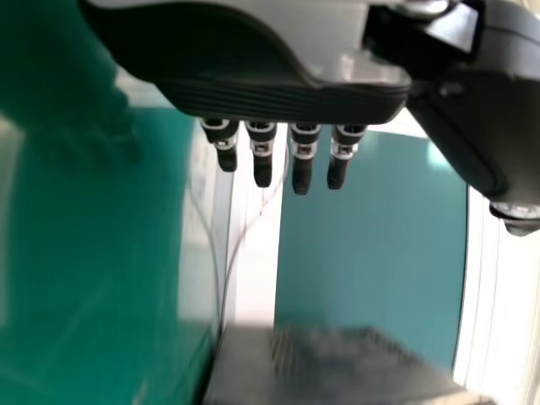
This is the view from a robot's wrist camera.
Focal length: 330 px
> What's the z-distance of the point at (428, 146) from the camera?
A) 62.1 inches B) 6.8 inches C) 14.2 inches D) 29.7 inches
D)
